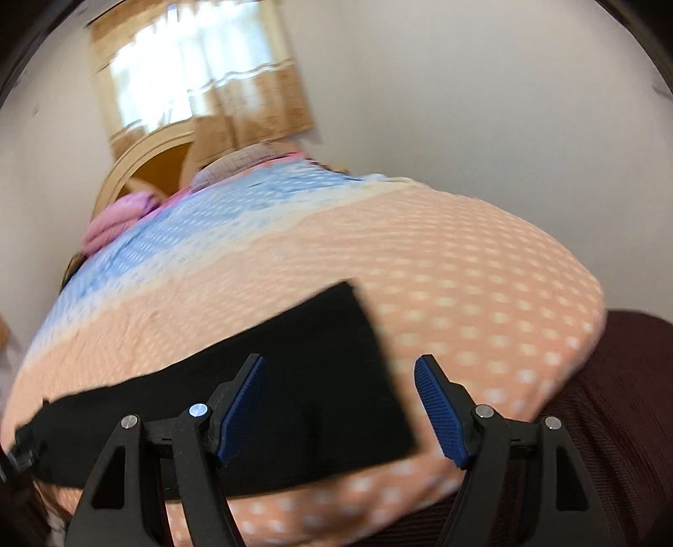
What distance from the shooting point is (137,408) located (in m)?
0.190

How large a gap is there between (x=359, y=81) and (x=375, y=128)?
41.7 cm

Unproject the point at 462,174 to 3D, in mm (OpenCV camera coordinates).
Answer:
(657, -611, 1152)

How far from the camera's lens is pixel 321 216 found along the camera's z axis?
43.9cm

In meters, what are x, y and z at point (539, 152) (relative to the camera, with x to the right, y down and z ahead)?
(0.783, -0.539, 0.667)

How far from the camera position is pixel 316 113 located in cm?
161.9

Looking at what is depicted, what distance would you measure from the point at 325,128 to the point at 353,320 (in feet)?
6.508

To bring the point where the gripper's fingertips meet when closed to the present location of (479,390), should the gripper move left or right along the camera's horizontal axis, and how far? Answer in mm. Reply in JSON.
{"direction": "right", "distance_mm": 81}

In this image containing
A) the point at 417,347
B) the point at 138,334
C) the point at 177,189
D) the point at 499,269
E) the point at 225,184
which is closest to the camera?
the point at 417,347

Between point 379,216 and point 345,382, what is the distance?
0.266 metres

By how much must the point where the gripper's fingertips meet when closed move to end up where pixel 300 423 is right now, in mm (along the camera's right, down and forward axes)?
(-24, 47, 17)

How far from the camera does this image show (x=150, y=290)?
0.448m

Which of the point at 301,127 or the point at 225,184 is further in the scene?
the point at 301,127

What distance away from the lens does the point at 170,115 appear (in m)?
1.228

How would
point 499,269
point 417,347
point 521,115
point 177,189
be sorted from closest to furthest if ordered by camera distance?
point 417,347 → point 499,269 → point 521,115 → point 177,189

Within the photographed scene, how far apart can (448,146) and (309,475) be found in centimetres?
147.4

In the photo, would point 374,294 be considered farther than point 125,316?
No

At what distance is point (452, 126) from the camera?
1.030 meters

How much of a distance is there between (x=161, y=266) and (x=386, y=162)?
68.32 inches

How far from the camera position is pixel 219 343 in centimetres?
23.3

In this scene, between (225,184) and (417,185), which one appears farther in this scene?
(225,184)

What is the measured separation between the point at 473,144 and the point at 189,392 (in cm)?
136.3

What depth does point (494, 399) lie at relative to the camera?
0.391 ft

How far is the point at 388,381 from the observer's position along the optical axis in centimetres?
14.9

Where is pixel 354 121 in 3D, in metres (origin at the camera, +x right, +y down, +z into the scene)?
(0.129, -1.343, 1.739)

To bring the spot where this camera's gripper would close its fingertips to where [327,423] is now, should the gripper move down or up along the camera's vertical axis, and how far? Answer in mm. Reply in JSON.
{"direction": "down", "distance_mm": 44}

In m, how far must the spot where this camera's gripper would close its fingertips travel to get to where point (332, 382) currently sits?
0.041
